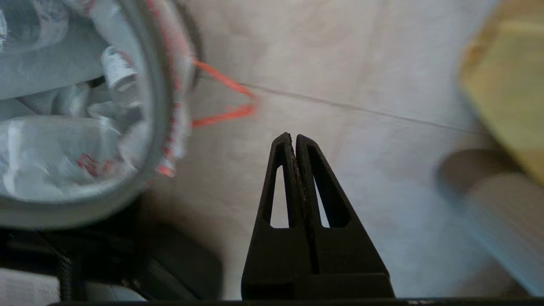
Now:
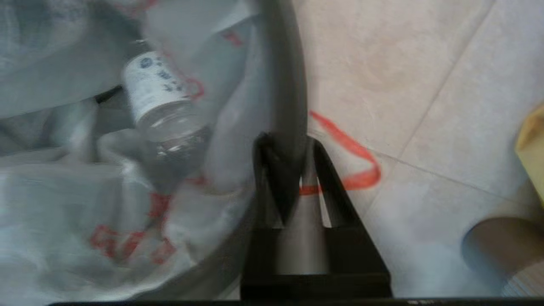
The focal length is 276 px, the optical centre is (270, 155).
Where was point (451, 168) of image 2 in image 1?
[404, 108]
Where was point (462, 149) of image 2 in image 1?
[409, 88]
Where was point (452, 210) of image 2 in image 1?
[416, 148]
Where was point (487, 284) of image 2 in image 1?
[456, 210]
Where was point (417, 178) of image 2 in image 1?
[375, 121]
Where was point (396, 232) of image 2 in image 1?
[368, 175]
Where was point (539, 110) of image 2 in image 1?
[471, 41]
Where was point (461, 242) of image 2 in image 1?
[433, 177]
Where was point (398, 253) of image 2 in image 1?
[375, 195]
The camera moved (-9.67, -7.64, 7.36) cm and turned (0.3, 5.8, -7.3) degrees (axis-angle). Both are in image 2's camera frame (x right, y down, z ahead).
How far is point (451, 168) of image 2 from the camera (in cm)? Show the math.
Same point in image 1: (404, 108)
Lens distortion: small
Without the rotation = (404, 108) rotated by (-0.3, -5.8, 7.3) degrees = (375, 126)
Shift in x = 375 - 451 = -76 px
Pixels from centre = 375 - 270 = 105 px
Depth = (focal length * move right - pixels from centre * move ahead) / shift = (276 * (-9.67) - 105 * 7.36) / (-76) = (-2668.92 - 772.8) / (-76) = -3441.72 / (-76) = 45.3 cm
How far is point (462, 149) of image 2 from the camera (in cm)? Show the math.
Same point in image 1: (409, 88)
Lens distortion: small
Without the rotation = (409, 88) rotated by (-0.3, -5.8, 7.3) degrees = (382, 108)
Shift in x = 382 - 462 = -80 px
Pixels from centre = 382 - 270 = 112 px
Depth = (focal length * move right - pixels from centre * move ahead) / shift = (276 * (-9.67) - 112 * 7.36) / (-80) = (-2668.92 - 824.32) / (-80) = -3493.24 / (-80) = 43.7 cm
